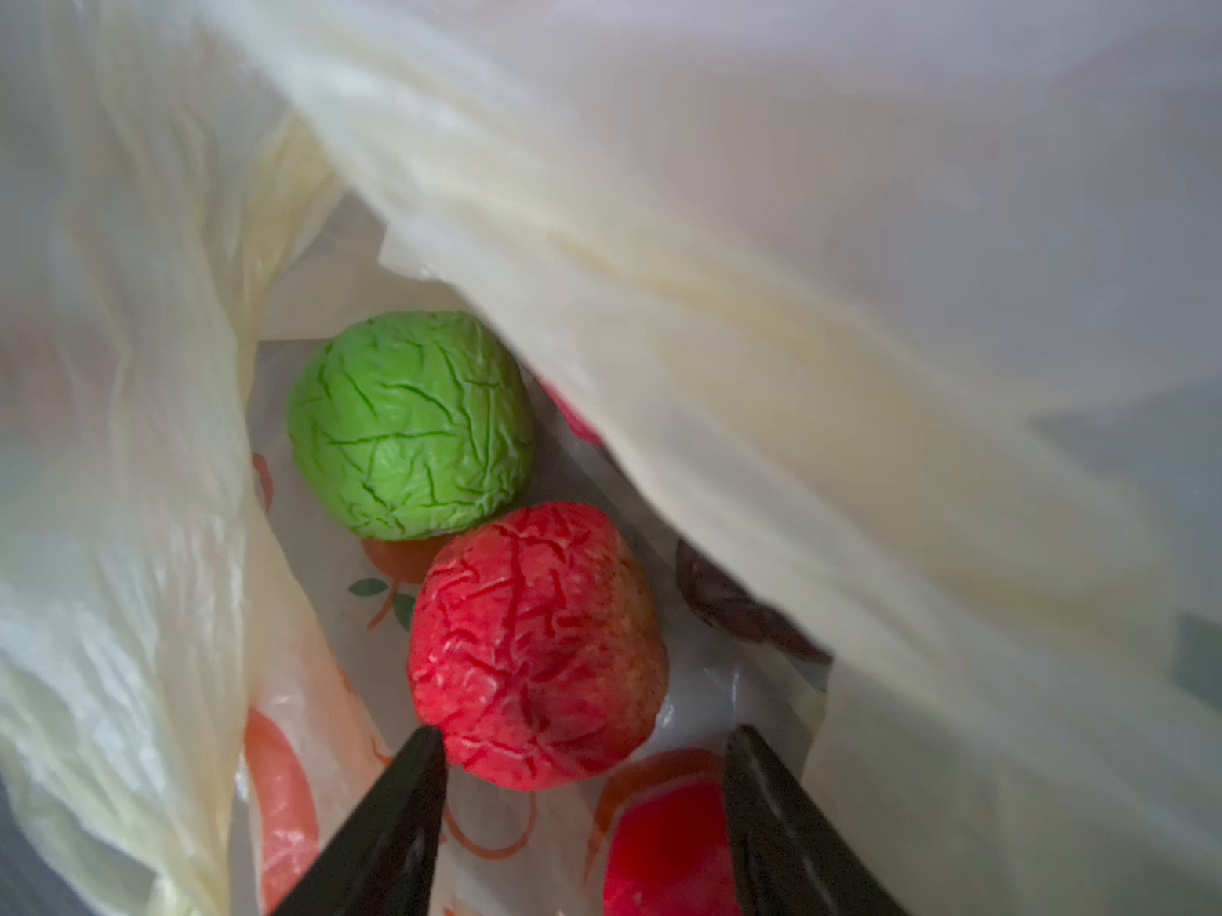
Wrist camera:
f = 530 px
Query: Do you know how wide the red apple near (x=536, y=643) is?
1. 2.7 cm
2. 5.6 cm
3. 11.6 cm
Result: 2
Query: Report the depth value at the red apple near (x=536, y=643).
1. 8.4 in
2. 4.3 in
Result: 2
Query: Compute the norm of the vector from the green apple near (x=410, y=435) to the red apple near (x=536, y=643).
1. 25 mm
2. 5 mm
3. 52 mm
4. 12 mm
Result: 3
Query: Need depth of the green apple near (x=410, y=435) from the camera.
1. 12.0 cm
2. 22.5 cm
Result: 1
